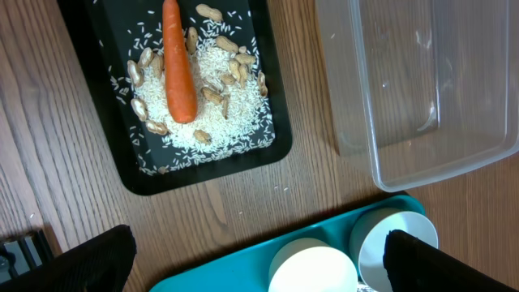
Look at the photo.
To move the black tray at (144,185) toward the middle of the image, do I slide it left or right?
right
From the point of view of a person staring straight into this camera, is the carrot at (181,92) toward their right or left?
right
